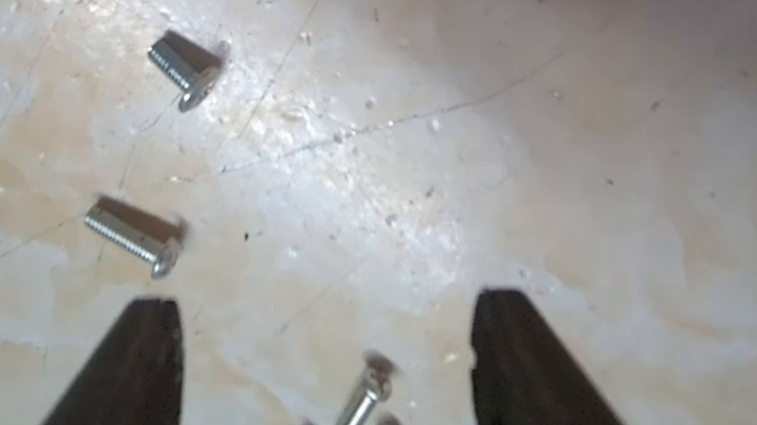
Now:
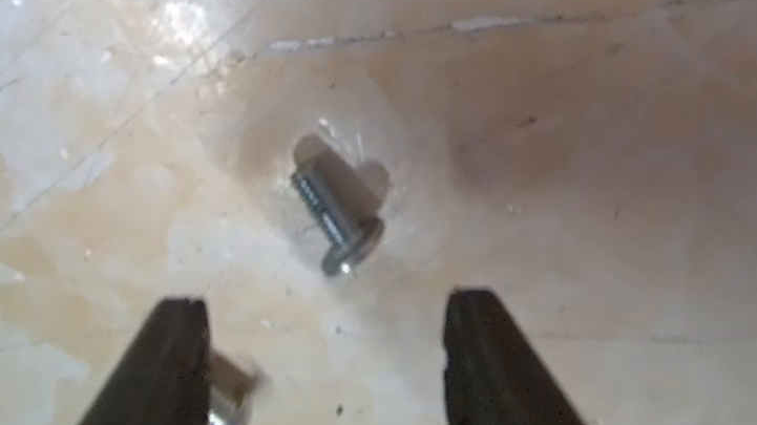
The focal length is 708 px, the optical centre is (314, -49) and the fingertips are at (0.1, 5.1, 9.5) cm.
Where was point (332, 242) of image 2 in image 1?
[182, 89]
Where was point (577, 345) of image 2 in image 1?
[393, 132]
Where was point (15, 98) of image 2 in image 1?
out of view
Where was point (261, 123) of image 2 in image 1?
[124, 24]
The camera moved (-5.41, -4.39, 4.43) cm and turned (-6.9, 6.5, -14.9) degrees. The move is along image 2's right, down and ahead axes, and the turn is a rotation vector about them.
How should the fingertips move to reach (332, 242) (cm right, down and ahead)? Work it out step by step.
Same point in image 1: (182, 89)
Lens distortion: small
With the camera's turn undone = (182, 89) rotated by (6.9, -6.5, 14.9) degrees = (79, -44)
Shift in y = -44 − 242 = -286 px
Pixels from centre = -44 − (-49) = 5 px
Depth = (focal length × move down − pixels from centre × move ahead) / shift = (708 × (-4.39) − 5 × 4.43) / (-286) = (-3108.12 − 22.15) / (-286) = -3130.27 / (-286) = 10.9 cm
Right of the camera ≈ 0.3 cm
Down from the camera ≈ 4.2 cm
From the fingertips = (right, down, depth) − fingertips = (0.3, 4.2, 10.9) − (0.1, 5.1, 9.5) = (0.2, -0.9, 1.4) cm
Would closing now pinch that exact spot? no
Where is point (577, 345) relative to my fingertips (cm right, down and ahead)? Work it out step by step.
Same point in image 1: (393, 132)
Lens distortion: small
With the camera's turn undone = (393, 132) rotated by (6.9, -6.5, 14.9) degrees = (275, 47)
Shift in x = 275 − 577 = -302 px
Pixels from centre = 275 − 314 = -39 px
Depth = (focal length × move right − pixels from centre × move ahead) / shift = (708 × (-5.41) − (-39) × 4.43) / (-302) = (-3830.28 − (-172.77)) / (-302) = -3657.51 / (-302) = 12.1 cm
Right of the camera ≈ 4.5 cm
Down from the camera ≈ 6.3 cm
From the fingertips = (right, down, depth) − fingertips = (4.5, 6.3, 12.1) − (0.1, 5.1, 9.5) = (4.4, 1.2, 2.6) cm
Would closing now pinch that exact spot? no
